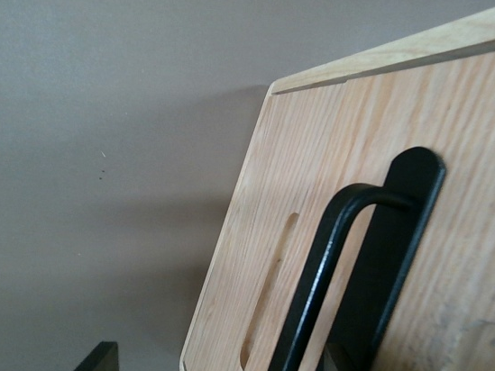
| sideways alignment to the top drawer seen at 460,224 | Right by 3.5 inches |
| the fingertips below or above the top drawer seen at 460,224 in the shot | Below |
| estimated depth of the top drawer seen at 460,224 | 4.9 inches |
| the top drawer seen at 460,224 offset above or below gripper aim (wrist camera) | Up by 2.2 inches |
